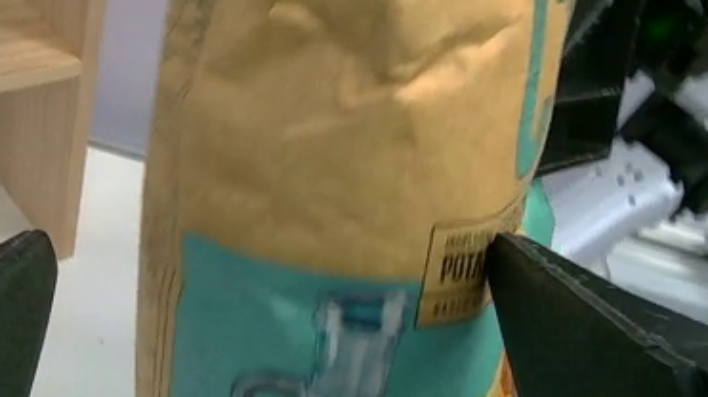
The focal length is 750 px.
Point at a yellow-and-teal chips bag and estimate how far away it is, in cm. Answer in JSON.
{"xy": [340, 77], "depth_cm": 12.8}
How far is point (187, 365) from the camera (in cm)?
15.7
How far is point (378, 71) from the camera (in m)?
0.13
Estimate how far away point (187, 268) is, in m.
0.15
